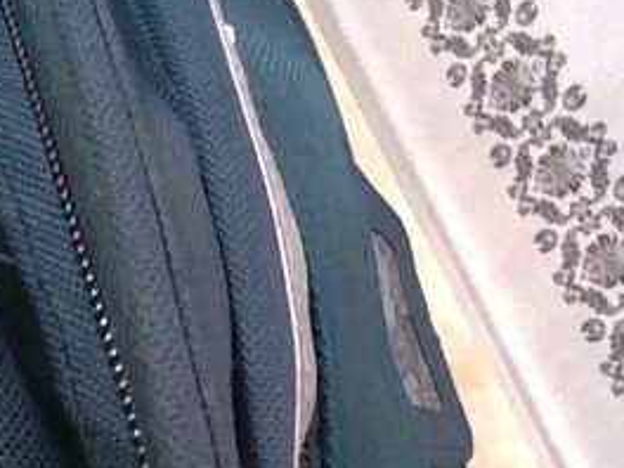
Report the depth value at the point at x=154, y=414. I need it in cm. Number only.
7.5
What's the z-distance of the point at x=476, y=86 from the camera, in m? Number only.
0.601
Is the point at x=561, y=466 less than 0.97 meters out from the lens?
yes
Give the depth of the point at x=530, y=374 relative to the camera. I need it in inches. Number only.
22.6
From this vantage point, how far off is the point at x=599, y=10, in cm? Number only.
54.7
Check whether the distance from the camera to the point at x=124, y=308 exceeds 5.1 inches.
no
